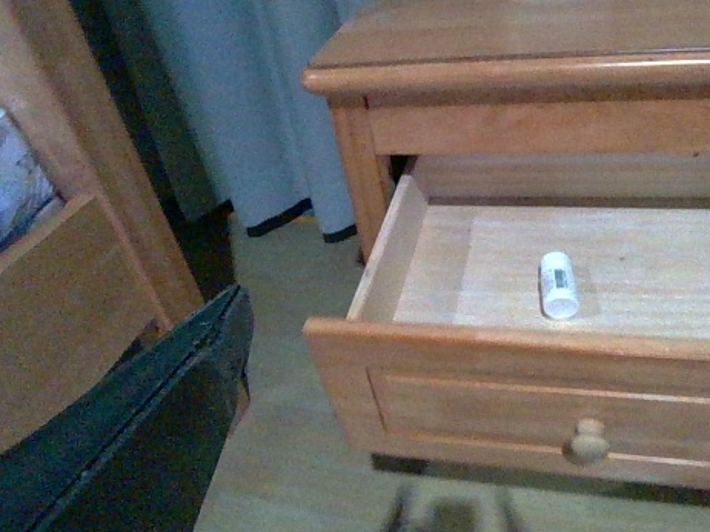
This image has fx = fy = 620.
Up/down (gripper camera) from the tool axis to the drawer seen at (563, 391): down
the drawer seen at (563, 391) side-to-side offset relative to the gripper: 70 mm to the right
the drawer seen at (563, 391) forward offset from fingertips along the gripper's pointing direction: 191 mm
